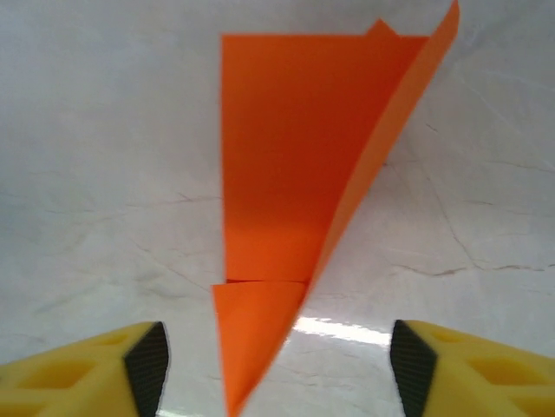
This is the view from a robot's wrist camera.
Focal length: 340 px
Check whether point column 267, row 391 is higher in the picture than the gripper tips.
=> no
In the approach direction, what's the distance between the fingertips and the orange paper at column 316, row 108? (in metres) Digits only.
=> 0.085
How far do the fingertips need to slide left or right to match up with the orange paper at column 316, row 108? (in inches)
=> right by 0.7
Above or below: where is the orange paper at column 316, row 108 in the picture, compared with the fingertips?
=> above
